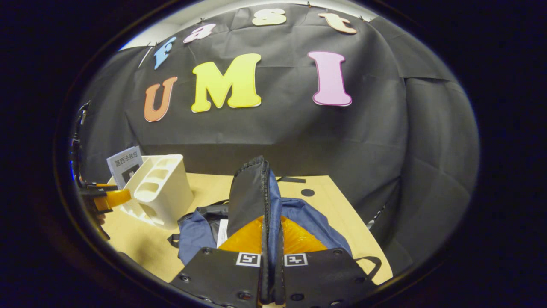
Question: Is the spot at pixel [267, 118] more remote from the camera than the spot at pixel [278, 177]?
Answer: no

Question: The spot at pixel [367, 208] — depth?
Answer: 0.641m

Question: Quick one: depth of the spot at pixel [308, 138]?
Answer: 0.557m

Question: is the spot at pixel [297, 148] closer than 0.9m to the camera
Answer: yes

Question: Is the spot at pixel [279, 69] farther from the camera than the spot at pixel [211, 216], or is it the other way around?
Answer: the spot at pixel [279, 69]

Question: Measure the straight-line distance from the spot at pixel [367, 208] to the spot at pixel [279, 69].
Answer: 0.923m

